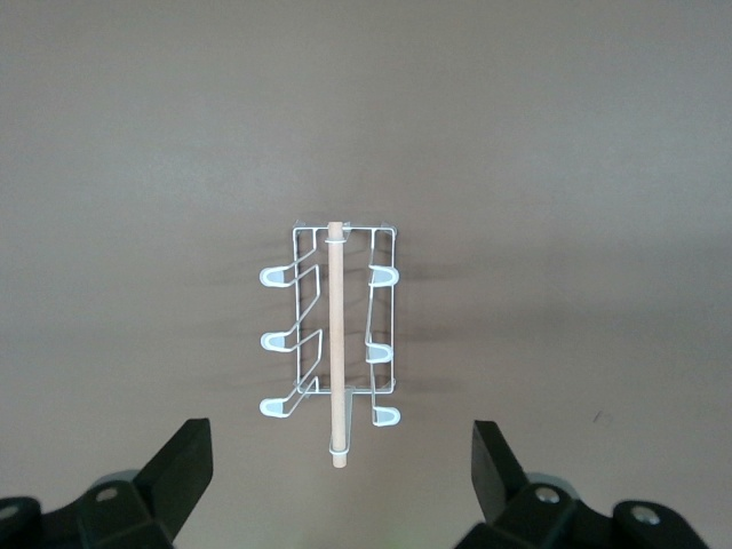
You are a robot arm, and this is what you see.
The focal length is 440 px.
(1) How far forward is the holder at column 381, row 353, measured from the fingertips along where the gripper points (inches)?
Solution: Estimated 11.2 inches.
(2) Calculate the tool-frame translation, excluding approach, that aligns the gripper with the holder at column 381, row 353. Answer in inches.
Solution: To center the holder at column 381, row 353 on the tool axis, the gripper moves 0.9 inches to the right and 1.5 inches down.
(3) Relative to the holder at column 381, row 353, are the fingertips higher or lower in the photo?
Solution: The fingertips are lower in the photo.
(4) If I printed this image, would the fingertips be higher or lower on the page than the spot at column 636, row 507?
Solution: The fingertips are higher in the image.
